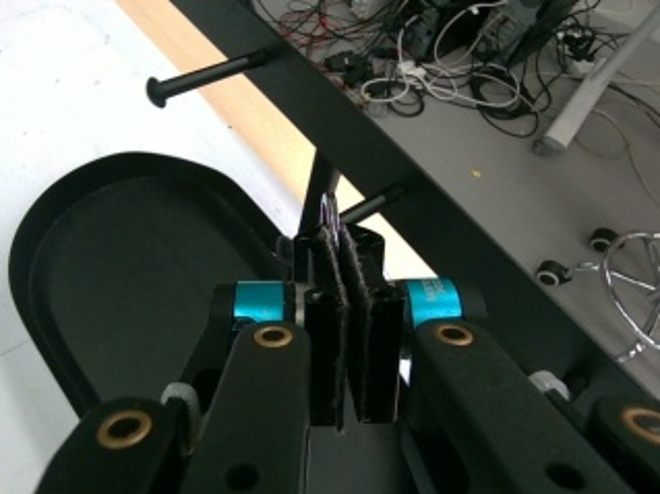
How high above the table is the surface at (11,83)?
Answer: approx. 0.000 metres
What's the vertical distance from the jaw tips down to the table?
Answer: approx. 0.185 metres
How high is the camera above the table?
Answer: approx. 0.285 metres
